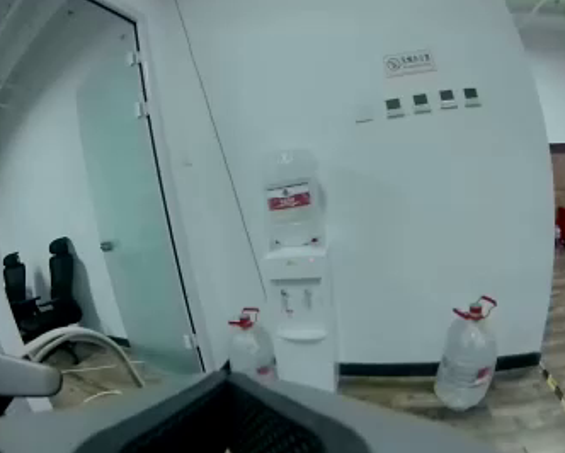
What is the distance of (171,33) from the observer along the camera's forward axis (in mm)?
1343

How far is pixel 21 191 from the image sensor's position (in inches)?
85.26

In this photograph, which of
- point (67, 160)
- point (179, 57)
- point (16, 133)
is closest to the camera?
point (179, 57)

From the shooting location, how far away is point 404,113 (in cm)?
114.6

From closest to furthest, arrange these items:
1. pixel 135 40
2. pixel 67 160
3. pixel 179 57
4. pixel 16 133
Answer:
pixel 135 40 → pixel 179 57 → pixel 67 160 → pixel 16 133

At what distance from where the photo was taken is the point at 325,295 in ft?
3.61

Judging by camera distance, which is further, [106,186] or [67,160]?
[67,160]

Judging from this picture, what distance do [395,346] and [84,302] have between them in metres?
2.69

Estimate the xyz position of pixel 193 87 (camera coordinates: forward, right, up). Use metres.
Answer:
(1.391, -0.505, 0.841)

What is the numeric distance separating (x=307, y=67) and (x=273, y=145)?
440mm

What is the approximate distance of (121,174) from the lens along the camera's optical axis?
1.39 metres

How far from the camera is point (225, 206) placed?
1443 mm

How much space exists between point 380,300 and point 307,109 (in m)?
1.03

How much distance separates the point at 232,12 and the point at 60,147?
186.0 cm

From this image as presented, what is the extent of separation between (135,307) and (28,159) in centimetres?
229.0

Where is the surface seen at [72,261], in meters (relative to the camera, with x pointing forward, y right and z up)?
(1.981, -2.028, -0.307)

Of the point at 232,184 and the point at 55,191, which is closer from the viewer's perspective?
the point at 232,184

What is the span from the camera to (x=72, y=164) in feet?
5.78

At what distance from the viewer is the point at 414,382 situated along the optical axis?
1.22 m

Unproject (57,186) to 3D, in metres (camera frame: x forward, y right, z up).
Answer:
(1.887, -2.111, 0.437)

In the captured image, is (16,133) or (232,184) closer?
(232,184)

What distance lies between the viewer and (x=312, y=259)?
108.4 cm

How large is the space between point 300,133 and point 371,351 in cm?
122.7
